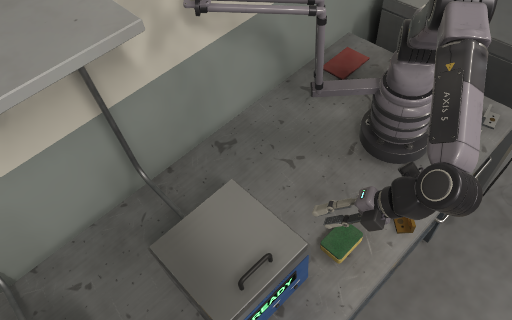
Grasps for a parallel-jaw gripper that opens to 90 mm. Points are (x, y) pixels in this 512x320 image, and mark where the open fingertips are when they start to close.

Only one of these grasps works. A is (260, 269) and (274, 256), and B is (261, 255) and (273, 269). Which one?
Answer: B

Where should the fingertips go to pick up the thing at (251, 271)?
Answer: [[248, 262], [265, 283]]

